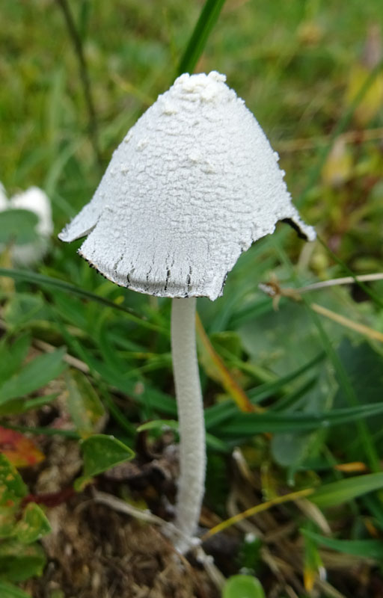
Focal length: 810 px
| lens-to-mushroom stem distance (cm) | 15 |
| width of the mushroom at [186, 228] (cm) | 4 |
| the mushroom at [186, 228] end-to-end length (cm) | 7 |
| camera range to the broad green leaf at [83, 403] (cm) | 17 |
